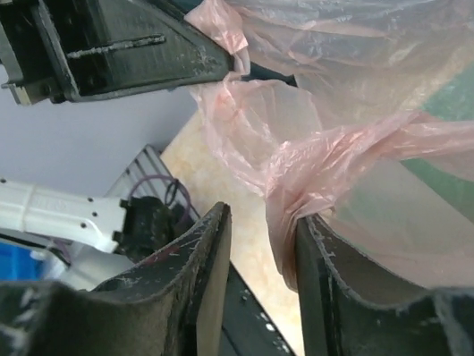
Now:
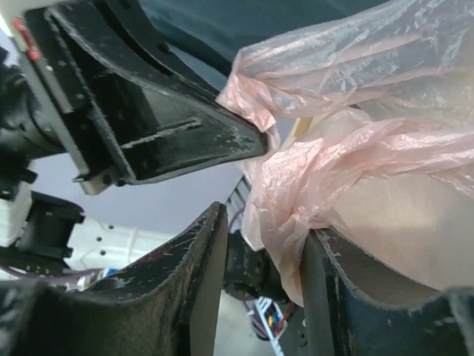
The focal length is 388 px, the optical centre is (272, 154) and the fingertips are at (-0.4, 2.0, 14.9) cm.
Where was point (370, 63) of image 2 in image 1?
[339, 40]
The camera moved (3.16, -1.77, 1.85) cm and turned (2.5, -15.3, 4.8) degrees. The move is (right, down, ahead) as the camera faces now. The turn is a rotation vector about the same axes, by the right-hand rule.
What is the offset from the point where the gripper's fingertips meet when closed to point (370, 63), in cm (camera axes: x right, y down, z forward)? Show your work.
Same point in image 1: (339, 40)
Lens distortion: small
Corrected for the turn = (339, 40) rotated by (-2.5, 15.3, -4.8) degrees = (442, 39)
Parallax in x = 442 - 370 = 72 px
Pixels from centre = 442 - 272 = 170 px
Depth = (focal length × move right - pixels from centre × move ahead) / parallax = (388 × 3.16 - 170 × 1.85) / 72 = (1226.08 - 314.5) / 72 = 911.58 / 72 = 12.7 cm
Right of the camera = (x - centre x) × depth / focal length = (370 - 272) × 12.7 / 388 = 3.2 cm
Down from the camera = (y - centre y) × depth / focal length = (63 - 154) × 12.7 / 388 = -3.0 cm
Offset = (right, down, depth) - fingertips = (3.2, -3.0, 12.7) - (-0.4, 2.0, 14.9) = (3.6, -5.0, -2.2) cm
Between the fingers? no
